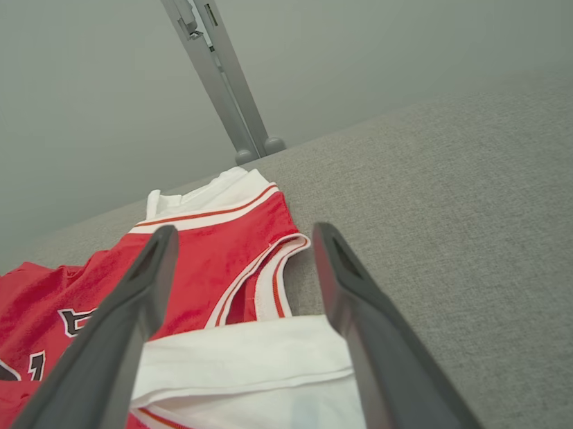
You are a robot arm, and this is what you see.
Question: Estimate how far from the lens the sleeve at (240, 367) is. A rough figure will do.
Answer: 177 millimetres

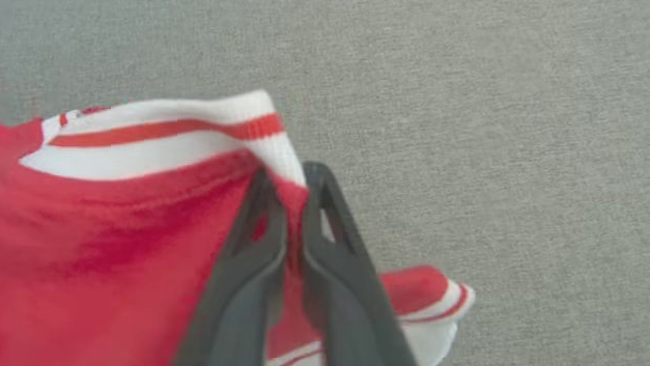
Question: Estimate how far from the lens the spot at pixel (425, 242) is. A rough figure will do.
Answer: 278 millimetres

